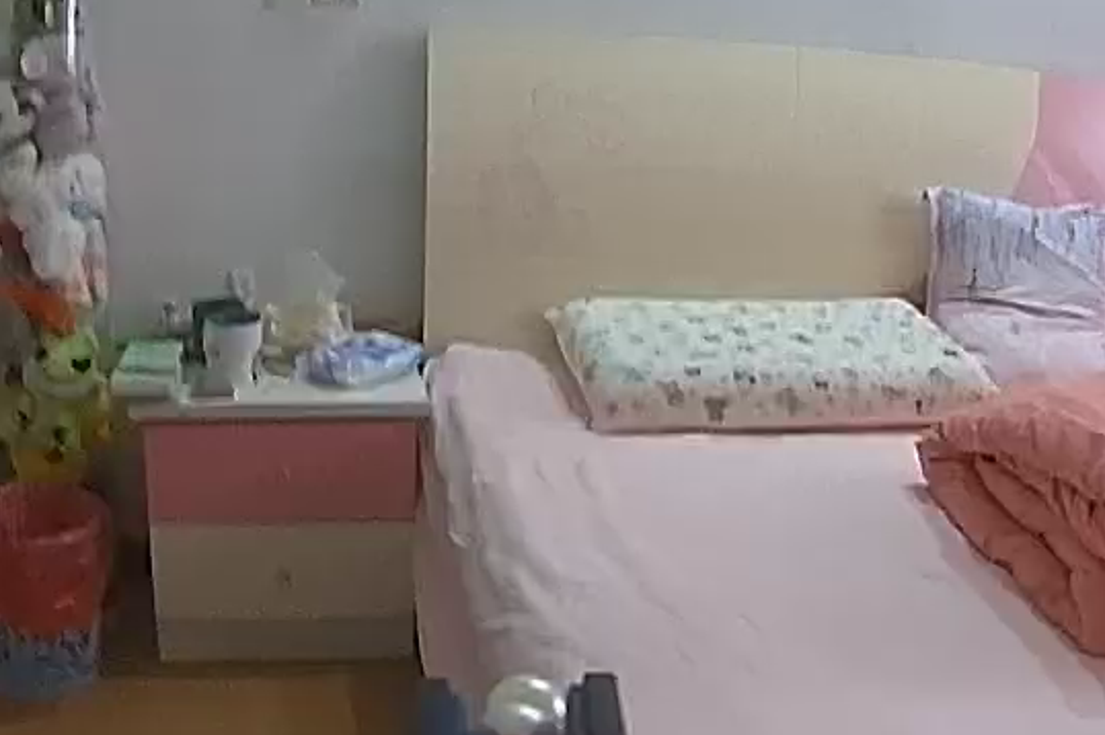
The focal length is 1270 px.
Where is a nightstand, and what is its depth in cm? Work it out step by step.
Pixel: (274, 491)
Edge pixels: (278, 378), (289, 657)
Size in pixels = √((289 − 278)² + (657 − 378)²) = 279 px
Actual size ≈ 45.1 cm
Distance from the camera = focal length × actual size / size in pixels = 1270 × 45.1 / 279 = 205.3 cm
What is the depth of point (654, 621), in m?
1.270
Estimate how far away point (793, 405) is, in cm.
182.2
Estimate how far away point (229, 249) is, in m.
2.154
